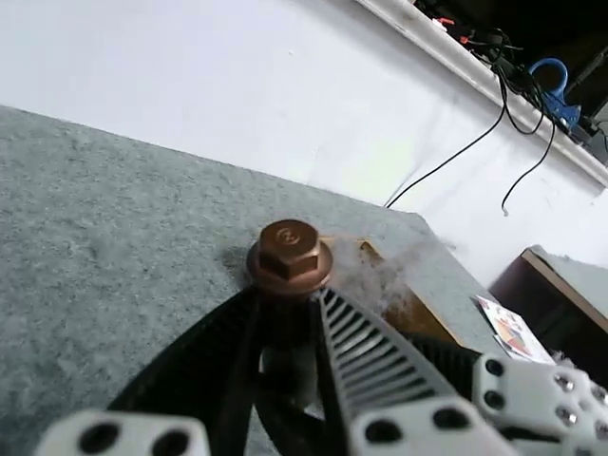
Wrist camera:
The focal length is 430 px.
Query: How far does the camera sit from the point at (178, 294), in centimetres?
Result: 30.0 centimetres
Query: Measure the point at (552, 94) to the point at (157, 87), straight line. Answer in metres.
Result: 0.674 metres
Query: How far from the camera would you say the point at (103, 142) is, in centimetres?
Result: 40.6 centimetres
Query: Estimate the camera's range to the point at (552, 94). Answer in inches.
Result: 29.7 inches
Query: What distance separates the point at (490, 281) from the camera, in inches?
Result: 44.2 inches
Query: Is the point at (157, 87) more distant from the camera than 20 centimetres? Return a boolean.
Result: True
